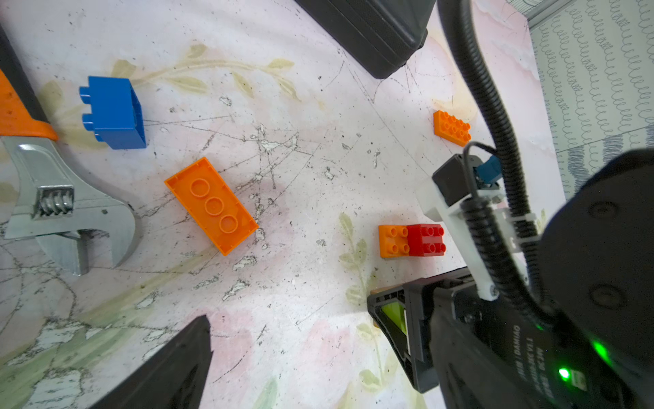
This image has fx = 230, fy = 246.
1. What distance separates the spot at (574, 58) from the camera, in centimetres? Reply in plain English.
The spot at (574, 58) has a depth from the camera of 54.2 cm.
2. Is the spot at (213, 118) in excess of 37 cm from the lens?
nope
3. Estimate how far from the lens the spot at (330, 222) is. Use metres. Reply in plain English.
The spot at (330, 222) appears at a camera distance of 0.224 m.
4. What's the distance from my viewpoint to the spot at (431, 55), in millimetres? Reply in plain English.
The spot at (431, 55) has a depth from the camera of 351 mm.
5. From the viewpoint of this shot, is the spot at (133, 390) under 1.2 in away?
nope
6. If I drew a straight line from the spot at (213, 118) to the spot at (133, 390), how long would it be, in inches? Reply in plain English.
The distance of the spot at (213, 118) from the spot at (133, 390) is about 6.9 in.
